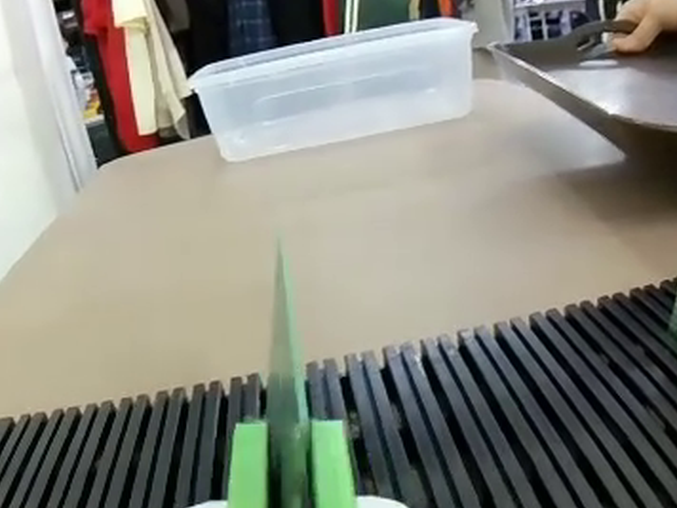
Comparing pixel (14, 252) and the black rack at (510, 427), the smaller distance from the camera belongs to the black rack at (510, 427).
Comparing pixel (99, 360) and pixel (305, 478), the more distant object is pixel (99, 360).
Pixel (251, 4) has a depth from the camera of 181.0 cm.
A string stretched from pixel (269, 261) to pixel (251, 4) would measure 154.2 cm.
The distance between the lens and pixel (662, 179) is 46.5 cm.
From the viewpoint of this photo, pixel (48, 385) is 33.3 cm away.
